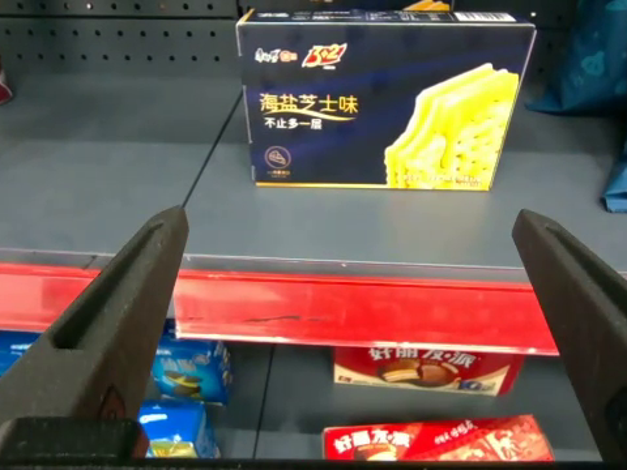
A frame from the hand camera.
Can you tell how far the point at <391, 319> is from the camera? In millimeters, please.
234 mm

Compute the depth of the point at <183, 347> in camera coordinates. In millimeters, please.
489 mm

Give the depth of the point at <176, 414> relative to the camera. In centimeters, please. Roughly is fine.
45 cm

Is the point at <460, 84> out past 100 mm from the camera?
Yes

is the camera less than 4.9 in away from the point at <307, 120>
No

